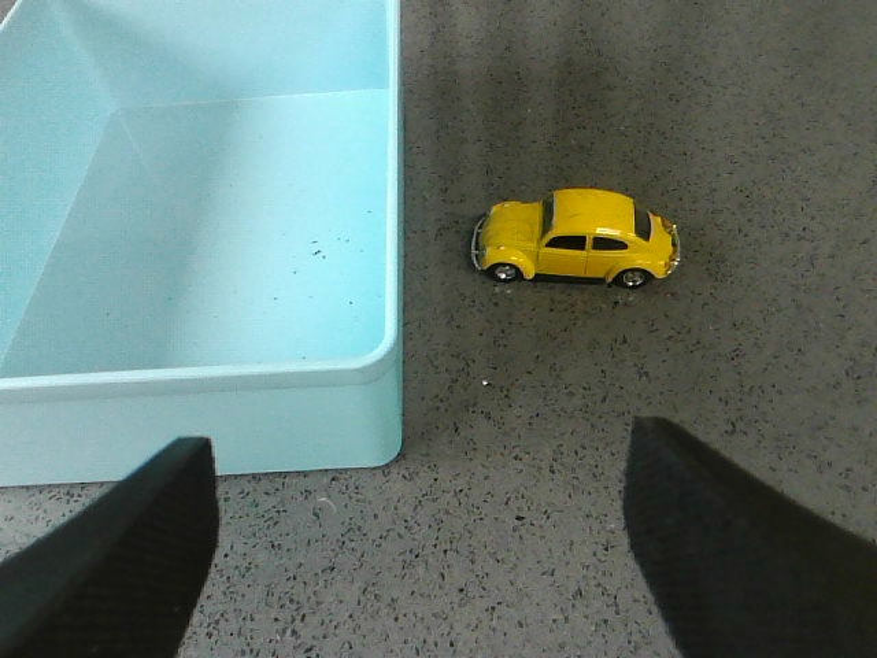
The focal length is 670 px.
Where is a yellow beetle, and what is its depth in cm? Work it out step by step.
Location: (580, 233)
Endpoints: (574, 278), (578, 189)
Span in the image = √((578 - 574)² + (278 - 189)²) = 89 px
Real span ≈ 4.9 cm
Distance = focal length × real span / span in the image = 670 × 4.9 / 89 = 36.9 cm
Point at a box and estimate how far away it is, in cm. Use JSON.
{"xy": [202, 236], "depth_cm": 41.9}
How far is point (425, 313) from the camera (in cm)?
37.4
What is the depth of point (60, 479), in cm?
31.3
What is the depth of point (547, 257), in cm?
36.5
